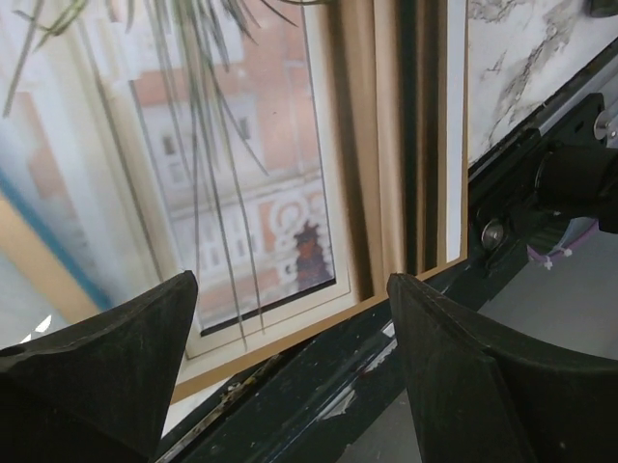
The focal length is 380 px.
(1) Which is closer: the spot at (107,222), the spot at (226,376)?
Solution: the spot at (107,222)
(2) Which is the far one, the spot at (44,285) or the spot at (493,35)?
Solution: the spot at (493,35)
(3) how far is it the spot at (226,376) to the spot at (44,285)
Answer in centimeters.
Solution: 12.1 centimeters
(4) distance from the spot at (493,35) to the spot at (107,222) (centimeters)?
Solution: 30.6 centimeters
